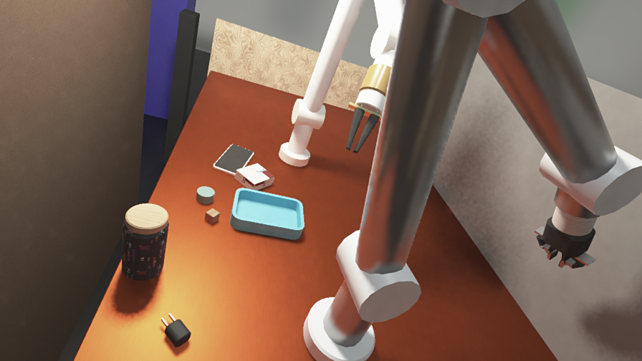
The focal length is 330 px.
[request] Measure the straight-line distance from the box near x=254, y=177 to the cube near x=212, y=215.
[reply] roughly 7.7 in
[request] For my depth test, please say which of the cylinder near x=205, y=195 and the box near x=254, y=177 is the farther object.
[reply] the box
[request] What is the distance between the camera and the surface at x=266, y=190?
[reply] roughly 36.0 in
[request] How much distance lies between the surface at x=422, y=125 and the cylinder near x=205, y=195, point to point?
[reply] roughly 23.3 in
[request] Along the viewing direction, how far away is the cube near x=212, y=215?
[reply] roughly 28.8 in
